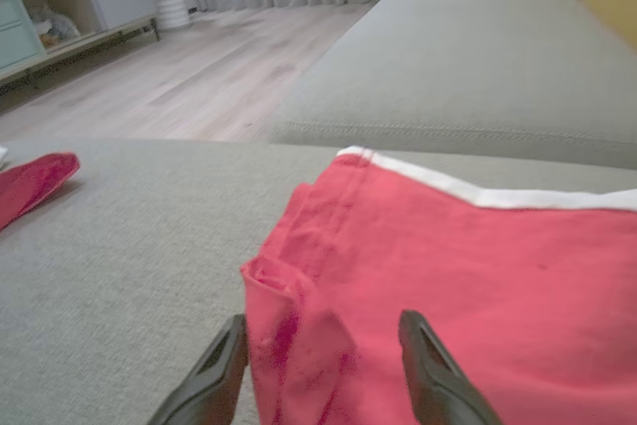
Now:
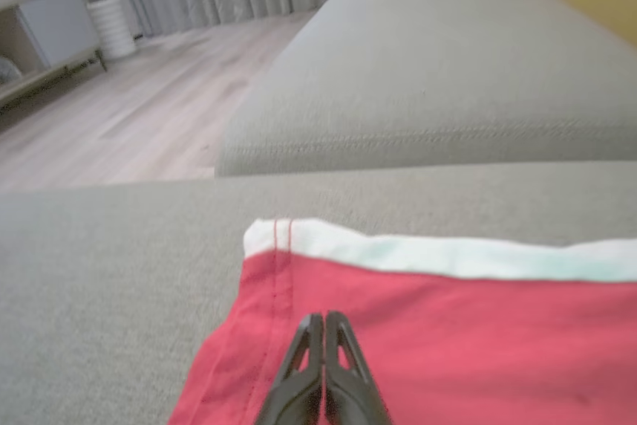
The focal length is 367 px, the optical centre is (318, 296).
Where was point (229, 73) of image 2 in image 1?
[278, 57]
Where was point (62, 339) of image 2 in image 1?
[162, 236]
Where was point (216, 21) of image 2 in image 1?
[270, 3]
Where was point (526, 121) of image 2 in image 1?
[546, 128]
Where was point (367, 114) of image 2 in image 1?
[407, 106]
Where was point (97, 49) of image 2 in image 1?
[153, 18]
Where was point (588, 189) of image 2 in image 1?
[576, 181]
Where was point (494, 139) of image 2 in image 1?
[515, 141]
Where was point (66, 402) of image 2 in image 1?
[169, 273]
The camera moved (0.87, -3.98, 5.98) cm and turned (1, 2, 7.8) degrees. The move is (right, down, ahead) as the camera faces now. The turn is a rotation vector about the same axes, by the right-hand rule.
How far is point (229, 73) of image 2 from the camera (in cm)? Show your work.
In image 1: (278, 57)
Lens distortion: small
Without the rotation = (278, 57) rotated by (-1, -2, -7.8) degrees = (234, 73)
Parallax in x = 234 - 229 = 5 px, too small to triangulate
Estimated depth ≈ 189.4 cm
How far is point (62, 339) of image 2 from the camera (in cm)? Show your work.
In image 1: (162, 236)
Lens distortion: small
Without the rotation = (162, 236) rotated by (-1, -2, -7.8) degrees = (141, 265)
Parallax in x = 141 - 62 = 79 px
Pixels from centre = 141 - 318 = -177 px
Depth = (focal length * move right - pixels from centre * move ahead) / parallax = (367 * 0.87 - (-177) * 5.98) / 79 = (319.29 - (-1058.46)) / 79 = 1377.75 / 79 = 17.4 cm
